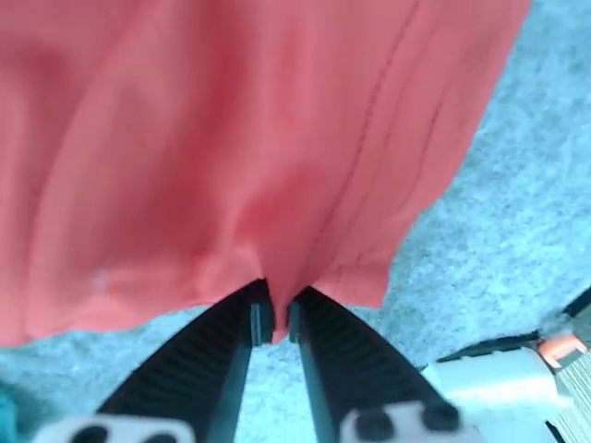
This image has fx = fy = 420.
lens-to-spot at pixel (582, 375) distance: 8.5 in.
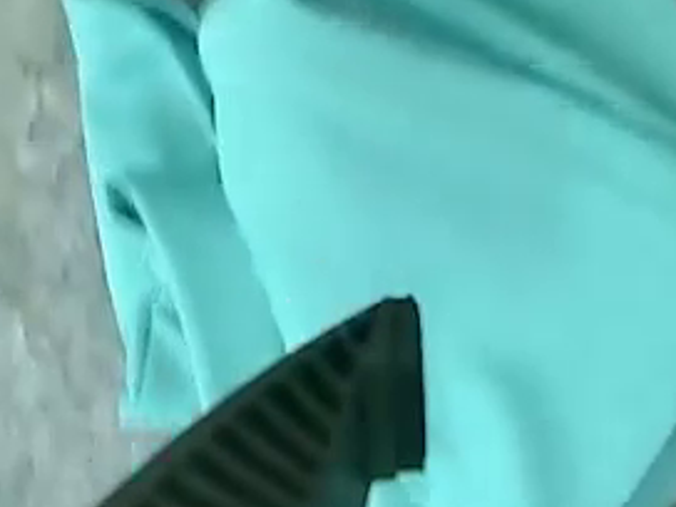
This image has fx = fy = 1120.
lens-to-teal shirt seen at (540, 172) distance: 8.3 in.
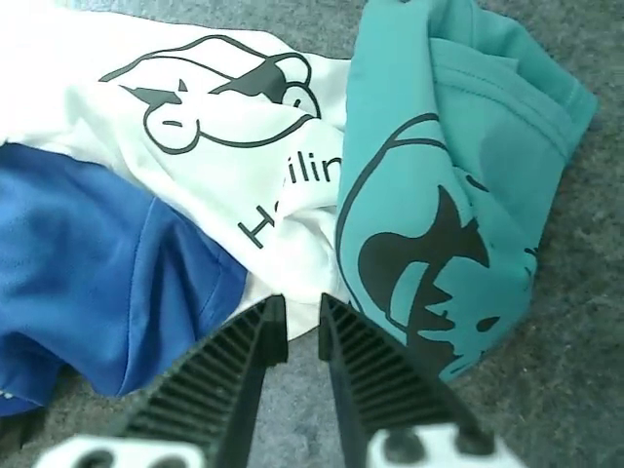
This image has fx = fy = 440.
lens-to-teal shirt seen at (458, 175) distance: 6.7 in.
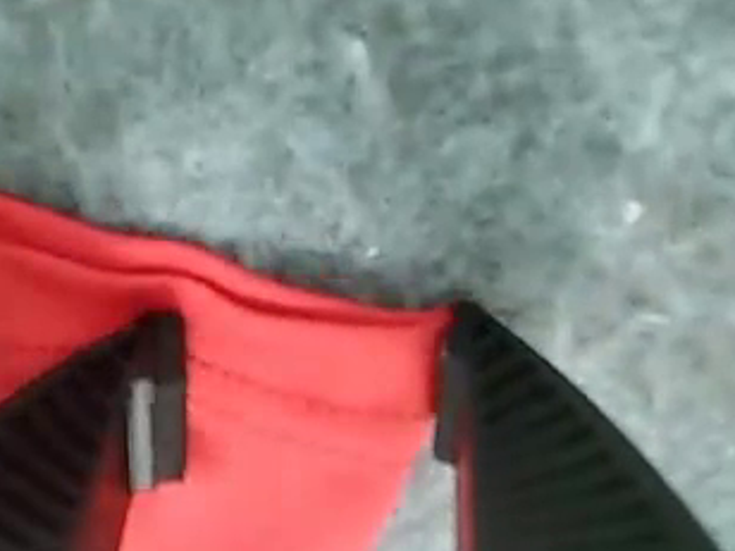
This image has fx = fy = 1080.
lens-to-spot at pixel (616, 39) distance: 4.1 in.
